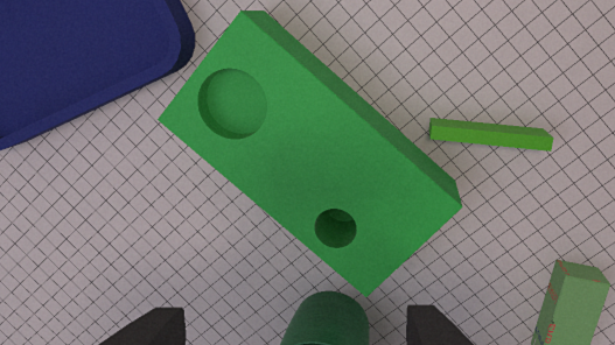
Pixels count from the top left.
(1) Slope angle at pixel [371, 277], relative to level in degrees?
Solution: 0°
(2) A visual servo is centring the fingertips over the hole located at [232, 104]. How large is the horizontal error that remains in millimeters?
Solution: 74 mm
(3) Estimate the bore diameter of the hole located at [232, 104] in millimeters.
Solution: 40 mm
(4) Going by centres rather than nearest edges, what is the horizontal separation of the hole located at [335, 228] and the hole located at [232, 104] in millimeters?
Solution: 91 mm
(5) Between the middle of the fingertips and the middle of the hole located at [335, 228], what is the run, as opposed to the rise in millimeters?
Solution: 57 mm
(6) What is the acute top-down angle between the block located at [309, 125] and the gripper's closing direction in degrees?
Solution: 41°
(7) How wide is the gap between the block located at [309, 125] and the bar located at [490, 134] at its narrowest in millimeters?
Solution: 13 mm
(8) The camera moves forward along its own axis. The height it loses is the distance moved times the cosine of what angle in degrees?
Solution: 22°
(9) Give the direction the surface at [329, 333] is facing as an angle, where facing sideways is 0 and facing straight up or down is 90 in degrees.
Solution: 0°
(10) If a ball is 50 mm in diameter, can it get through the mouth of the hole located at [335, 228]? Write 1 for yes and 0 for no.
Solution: 0
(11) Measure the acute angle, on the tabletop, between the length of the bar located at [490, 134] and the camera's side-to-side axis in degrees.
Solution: 3°
